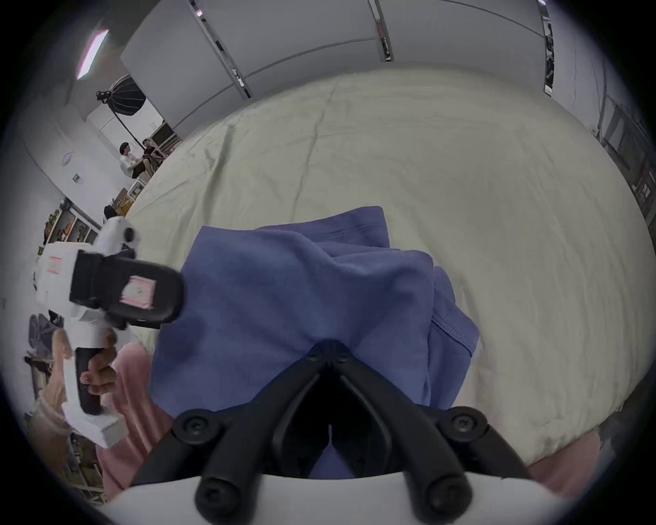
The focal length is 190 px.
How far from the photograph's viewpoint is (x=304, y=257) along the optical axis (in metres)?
0.134

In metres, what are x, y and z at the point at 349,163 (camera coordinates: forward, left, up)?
(0.203, -0.025, 0.113)

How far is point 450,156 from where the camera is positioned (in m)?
0.167

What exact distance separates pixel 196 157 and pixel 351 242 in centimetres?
57.9

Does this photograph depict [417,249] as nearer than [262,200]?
Yes

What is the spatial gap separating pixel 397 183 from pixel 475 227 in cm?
8.4

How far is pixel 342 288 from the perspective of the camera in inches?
4.79

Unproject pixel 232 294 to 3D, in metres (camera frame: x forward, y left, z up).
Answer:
(0.143, 0.076, -0.025)

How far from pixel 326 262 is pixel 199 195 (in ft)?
1.043

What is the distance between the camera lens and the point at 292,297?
13.2cm

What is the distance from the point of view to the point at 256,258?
0.139m

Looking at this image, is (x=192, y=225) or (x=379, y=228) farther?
(x=192, y=225)

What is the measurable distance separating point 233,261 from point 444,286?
0.159 meters

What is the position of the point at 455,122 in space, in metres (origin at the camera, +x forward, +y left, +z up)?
(0.190, -0.185, 0.202)

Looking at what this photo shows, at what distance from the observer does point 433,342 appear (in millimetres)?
103

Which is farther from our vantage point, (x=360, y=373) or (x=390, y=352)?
(x=390, y=352)

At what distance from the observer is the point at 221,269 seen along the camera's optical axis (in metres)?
0.147

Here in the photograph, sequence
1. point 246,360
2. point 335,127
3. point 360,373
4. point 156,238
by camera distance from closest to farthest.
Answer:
point 360,373, point 246,360, point 335,127, point 156,238

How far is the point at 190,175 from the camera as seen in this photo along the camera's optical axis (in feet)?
1.242

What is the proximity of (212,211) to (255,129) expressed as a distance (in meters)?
0.260

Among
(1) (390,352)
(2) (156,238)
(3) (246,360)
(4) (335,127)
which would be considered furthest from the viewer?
(2) (156,238)

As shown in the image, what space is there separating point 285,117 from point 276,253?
373 millimetres

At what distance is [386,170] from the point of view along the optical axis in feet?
0.600
